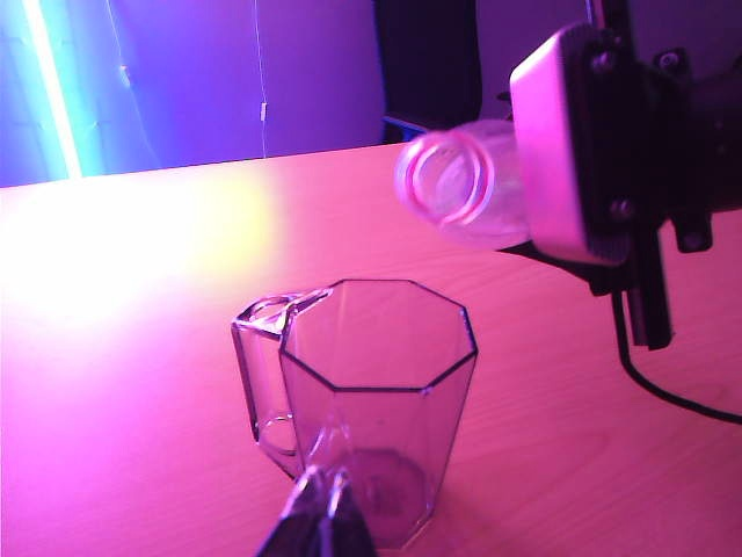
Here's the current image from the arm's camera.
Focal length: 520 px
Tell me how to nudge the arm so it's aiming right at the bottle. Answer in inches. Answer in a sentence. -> Adjust 1.5 inches to the right and 0.6 inches up.
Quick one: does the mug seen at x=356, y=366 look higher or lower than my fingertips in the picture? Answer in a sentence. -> The mug seen at x=356, y=366 is higher in the picture.
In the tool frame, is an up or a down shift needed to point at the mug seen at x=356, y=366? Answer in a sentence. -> In gripper coordinates, pointing straight at the mug seen at x=356, y=366 requires the gripper to move down.
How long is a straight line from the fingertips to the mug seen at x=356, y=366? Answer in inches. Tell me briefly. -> 6.7 inches away.
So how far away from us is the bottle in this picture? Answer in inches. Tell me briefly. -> Depth: 8.0 inches.
